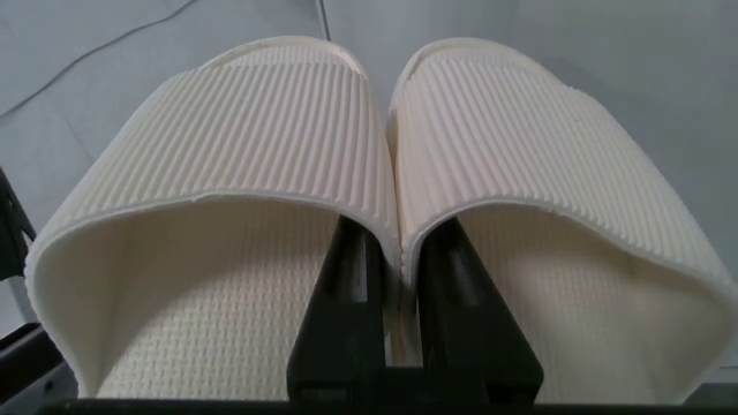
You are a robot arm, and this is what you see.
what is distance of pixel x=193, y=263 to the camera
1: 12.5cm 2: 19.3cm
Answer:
1
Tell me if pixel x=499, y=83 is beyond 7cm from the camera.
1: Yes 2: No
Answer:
1
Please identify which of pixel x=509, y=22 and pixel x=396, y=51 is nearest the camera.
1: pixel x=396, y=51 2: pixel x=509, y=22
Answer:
2
